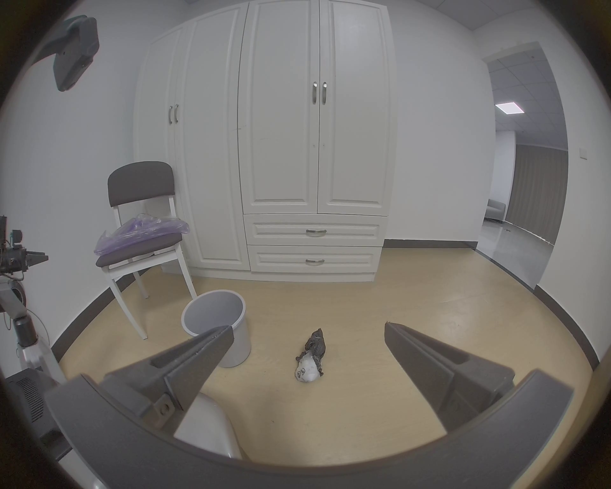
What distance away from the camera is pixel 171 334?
0.59 meters

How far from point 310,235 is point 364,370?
684 millimetres

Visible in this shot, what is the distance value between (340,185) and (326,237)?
0.928 feet

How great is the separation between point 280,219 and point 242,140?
1.468 ft

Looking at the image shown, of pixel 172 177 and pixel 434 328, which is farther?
pixel 172 177

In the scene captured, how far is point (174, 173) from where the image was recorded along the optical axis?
0.75 meters

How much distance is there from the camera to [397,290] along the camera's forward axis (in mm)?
949

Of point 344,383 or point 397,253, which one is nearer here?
point 344,383

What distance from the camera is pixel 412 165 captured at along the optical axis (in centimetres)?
121.2

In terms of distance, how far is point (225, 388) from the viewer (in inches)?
17.04

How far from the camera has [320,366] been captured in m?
0.51

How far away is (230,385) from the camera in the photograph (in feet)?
1.48

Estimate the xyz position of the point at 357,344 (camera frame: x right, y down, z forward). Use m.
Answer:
(0.226, 0.428, 0.629)

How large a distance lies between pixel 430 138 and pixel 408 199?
0.61 meters

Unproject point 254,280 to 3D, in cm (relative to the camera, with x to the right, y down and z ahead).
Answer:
(-33.5, 23.5, 104.8)

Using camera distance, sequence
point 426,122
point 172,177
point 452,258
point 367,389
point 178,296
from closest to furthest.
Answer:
point 367,389, point 172,177, point 178,296, point 426,122, point 452,258

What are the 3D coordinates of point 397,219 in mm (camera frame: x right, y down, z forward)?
(869, -241, 1433)

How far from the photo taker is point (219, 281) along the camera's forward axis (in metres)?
1.03

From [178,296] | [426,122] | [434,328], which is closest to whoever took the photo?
[434,328]

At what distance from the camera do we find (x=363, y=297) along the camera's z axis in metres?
0.91

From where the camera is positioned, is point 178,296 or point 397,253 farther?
point 397,253

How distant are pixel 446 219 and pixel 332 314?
159.5 cm

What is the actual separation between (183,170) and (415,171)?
69.01 inches
